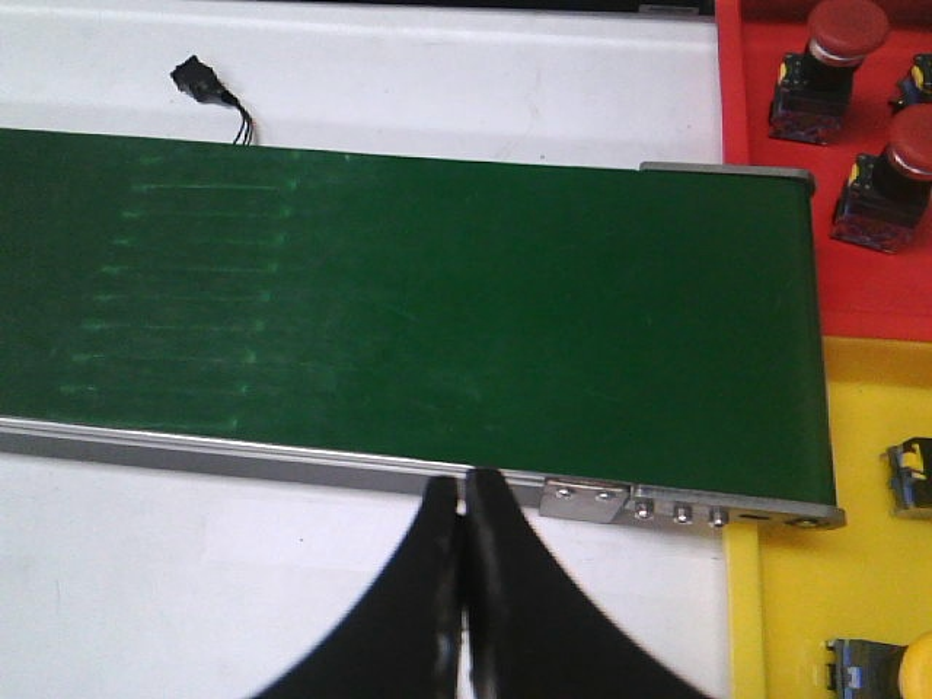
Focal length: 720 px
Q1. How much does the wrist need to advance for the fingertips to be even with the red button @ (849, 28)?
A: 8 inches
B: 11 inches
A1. B

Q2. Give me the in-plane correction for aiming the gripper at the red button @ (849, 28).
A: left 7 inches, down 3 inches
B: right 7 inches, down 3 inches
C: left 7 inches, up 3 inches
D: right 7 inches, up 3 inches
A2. D

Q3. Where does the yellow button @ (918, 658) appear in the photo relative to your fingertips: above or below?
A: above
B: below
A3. B

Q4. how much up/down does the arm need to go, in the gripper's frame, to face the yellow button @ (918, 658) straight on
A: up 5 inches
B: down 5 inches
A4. B

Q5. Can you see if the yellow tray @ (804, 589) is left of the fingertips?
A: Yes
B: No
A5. B

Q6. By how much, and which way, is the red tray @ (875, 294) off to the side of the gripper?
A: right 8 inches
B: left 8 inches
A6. A

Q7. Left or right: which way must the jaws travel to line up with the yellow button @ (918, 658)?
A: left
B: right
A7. B

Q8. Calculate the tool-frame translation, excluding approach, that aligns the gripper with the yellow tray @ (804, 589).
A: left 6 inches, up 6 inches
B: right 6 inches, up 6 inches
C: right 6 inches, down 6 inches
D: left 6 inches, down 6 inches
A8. C

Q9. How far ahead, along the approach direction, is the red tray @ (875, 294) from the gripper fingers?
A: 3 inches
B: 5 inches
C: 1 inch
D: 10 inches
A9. D

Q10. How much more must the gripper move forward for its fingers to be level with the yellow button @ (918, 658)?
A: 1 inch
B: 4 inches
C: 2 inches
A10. B

